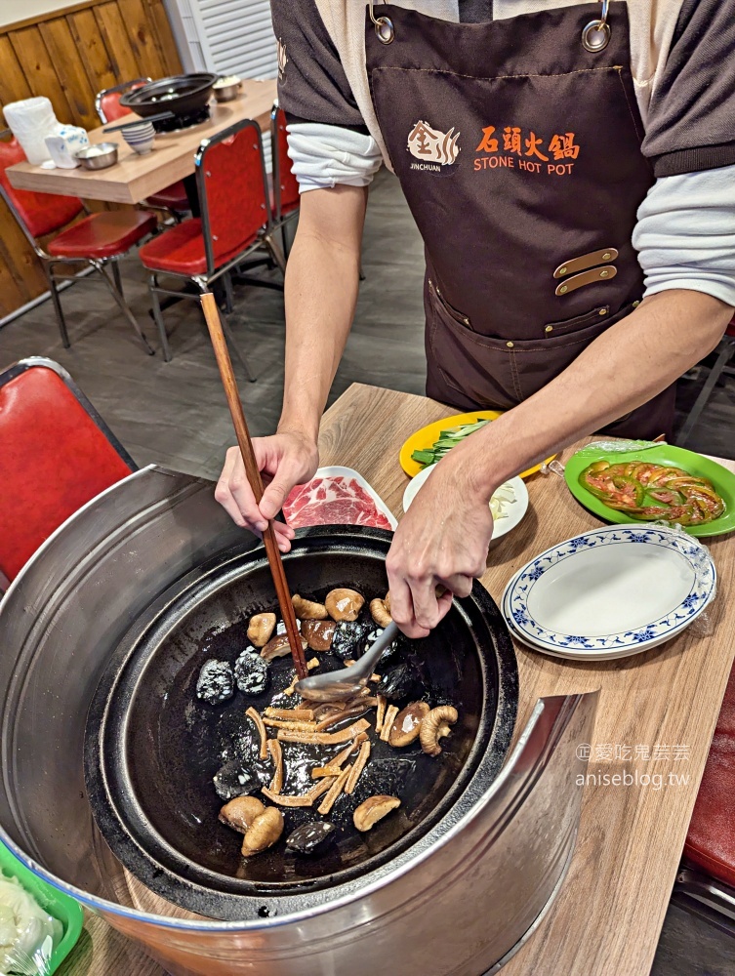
Compare the real-world size of the blue patterned oval plate at column 610, row 591 and the wooden chopsticks. Which is larger?
A) the wooden chopsticks
B) the blue patterned oval plate
Answer: A
Can the hand, opened 69 cm, get around the large black stone pot at column 193, row 734?
A) No
B) Yes
Answer: B
